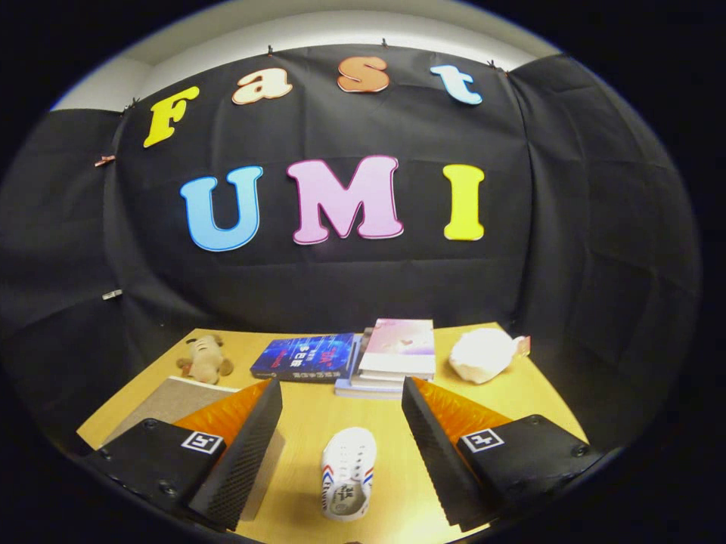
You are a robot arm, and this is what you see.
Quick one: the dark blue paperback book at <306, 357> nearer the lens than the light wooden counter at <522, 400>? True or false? False.
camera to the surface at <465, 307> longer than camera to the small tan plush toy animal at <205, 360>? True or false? True.
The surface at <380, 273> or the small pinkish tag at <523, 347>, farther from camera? The surface at <380, 273> is the farther one.
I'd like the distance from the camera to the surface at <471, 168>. 0.764m.
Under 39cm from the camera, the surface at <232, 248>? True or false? False.
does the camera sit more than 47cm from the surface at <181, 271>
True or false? True.
